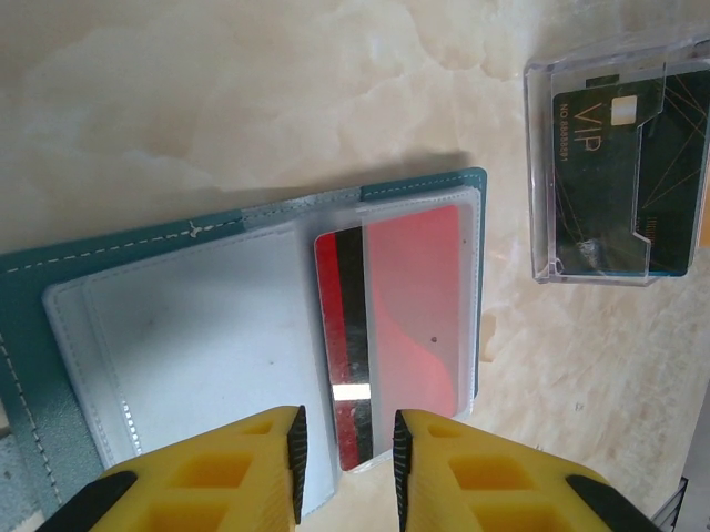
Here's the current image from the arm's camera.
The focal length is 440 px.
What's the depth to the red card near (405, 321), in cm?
roughly 15cm
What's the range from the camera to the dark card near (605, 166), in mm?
roughly 186mm
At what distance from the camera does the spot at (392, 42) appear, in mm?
roughly 138mm
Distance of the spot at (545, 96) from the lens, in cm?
roughly 19cm
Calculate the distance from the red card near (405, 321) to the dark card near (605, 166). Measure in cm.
roughly 12cm
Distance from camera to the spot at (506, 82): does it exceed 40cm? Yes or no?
no
